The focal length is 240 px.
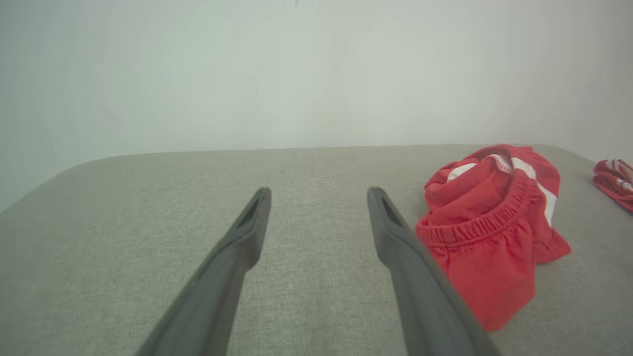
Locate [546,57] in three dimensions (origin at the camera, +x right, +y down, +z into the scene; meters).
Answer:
(0.588, -0.332, 0.583)

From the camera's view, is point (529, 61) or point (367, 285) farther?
point (529, 61)

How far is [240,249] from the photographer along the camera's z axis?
0.079 metres

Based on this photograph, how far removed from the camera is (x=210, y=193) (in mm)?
293

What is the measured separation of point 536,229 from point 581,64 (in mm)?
762

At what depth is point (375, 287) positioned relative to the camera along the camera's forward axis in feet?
0.640

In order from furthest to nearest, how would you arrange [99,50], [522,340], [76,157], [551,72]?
1. [551,72]
2. [76,157]
3. [99,50]
4. [522,340]

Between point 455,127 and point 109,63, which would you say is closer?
point 109,63

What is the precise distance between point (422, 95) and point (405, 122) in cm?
7.4

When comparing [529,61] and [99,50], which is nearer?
[99,50]

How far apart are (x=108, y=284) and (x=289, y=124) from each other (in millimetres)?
466

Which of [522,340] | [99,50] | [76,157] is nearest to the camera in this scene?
[522,340]

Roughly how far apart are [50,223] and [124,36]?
1.286 feet

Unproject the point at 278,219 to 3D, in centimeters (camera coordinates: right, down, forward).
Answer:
(-4.1, 3.4, 25.4)

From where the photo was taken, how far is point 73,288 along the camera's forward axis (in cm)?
18.3

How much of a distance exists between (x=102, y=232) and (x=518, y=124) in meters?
0.942

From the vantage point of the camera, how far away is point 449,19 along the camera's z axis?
51.4cm

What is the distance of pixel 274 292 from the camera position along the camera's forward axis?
0.187m

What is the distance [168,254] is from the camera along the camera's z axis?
8.37 inches

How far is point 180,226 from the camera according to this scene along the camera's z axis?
0.243 m

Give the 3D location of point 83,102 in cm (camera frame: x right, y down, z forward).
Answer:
(-49.5, -17.9, 48.2)

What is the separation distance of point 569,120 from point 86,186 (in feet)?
3.821

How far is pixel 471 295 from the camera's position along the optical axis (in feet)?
0.548
